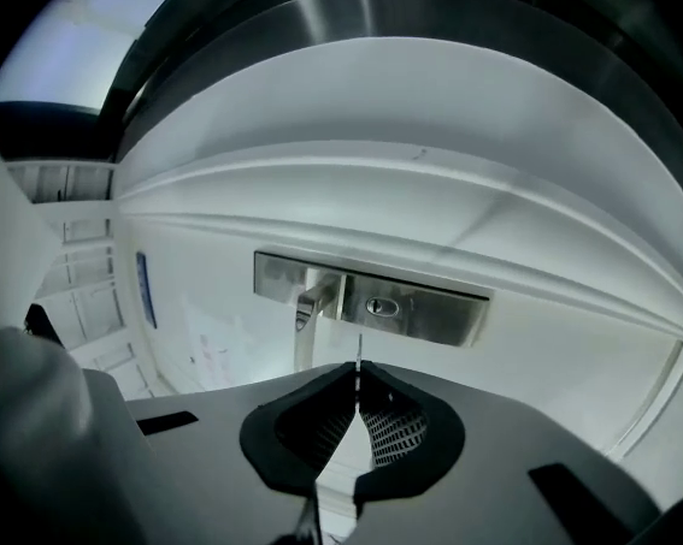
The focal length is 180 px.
1. Which is farther from the spot the photo was taken from, the spot at (324, 182) or the spot at (371, 153)? Answer in a sentence.
Checking the spot at (324, 182) against the spot at (371, 153), the farther from the camera turns out to be the spot at (324, 182).
2. Roughly how far is the spot at (413, 259) from the plate at (434, 312) in the actual scene? Answer in a sentence.
The distance separating the spot at (413, 259) and the plate at (434, 312) is roughly 2.9 in.
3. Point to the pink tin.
The camera can't see the pink tin from here.
4. Is there a thin key in this image? Answer yes or no.
Yes
5. Where in the image do you see a handle, and how far from the camera (in inches)?
(310, 312), 7.5 in
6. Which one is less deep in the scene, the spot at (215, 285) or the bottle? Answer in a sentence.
I can't answer that: there isn't a bottle in the photo.
